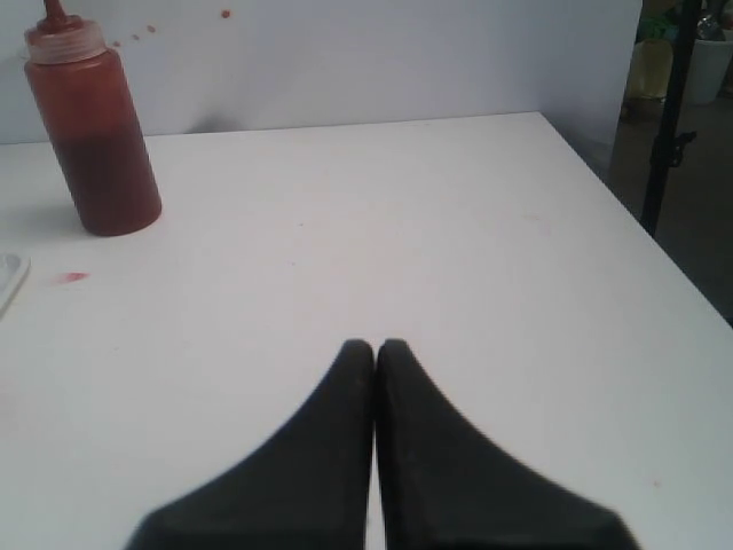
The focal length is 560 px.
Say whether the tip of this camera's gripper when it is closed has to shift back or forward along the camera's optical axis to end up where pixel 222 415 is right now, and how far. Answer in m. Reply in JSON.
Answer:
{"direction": "forward", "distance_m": 0.216}

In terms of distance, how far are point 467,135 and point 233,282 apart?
0.349m

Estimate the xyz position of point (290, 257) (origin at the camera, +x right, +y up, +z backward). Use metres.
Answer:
(-0.063, -0.004, -0.469)

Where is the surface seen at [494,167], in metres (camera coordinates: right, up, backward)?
(0.134, 0.089, -0.592)

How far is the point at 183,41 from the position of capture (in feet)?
2.088

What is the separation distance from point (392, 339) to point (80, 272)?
26.5 cm

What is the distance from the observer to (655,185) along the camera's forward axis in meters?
0.795

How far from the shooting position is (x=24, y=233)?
0.514m

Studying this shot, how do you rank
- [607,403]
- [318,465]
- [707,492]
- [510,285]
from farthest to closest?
1. [510,285]
2. [607,403]
3. [707,492]
4. [318,465]

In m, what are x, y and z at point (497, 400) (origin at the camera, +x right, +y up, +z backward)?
(0.078, -0.088, -0.338)

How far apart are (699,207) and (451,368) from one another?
1914mm

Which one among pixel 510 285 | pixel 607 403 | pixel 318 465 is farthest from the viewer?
pixel 510 285

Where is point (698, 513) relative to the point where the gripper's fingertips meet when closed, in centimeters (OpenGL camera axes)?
(16.0, -9.3, -15.7)

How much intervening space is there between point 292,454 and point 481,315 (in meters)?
0.341

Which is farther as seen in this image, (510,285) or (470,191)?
(470,191)

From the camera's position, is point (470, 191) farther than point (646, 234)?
Yes

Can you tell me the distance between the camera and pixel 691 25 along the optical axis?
704 millimetres

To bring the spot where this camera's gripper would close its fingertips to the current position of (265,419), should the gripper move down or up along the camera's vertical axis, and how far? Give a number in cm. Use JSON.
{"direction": "down", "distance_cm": 6.4}

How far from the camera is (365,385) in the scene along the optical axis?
0.095 metres

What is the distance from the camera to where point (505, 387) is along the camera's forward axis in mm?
346

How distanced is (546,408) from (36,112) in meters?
0.655

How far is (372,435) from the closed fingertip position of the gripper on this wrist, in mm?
14

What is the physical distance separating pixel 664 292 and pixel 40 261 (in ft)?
1.620

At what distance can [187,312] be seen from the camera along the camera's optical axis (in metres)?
0.416

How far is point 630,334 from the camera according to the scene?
1.251ft

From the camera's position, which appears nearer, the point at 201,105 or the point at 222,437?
the point at 222,437

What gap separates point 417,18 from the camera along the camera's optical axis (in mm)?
635
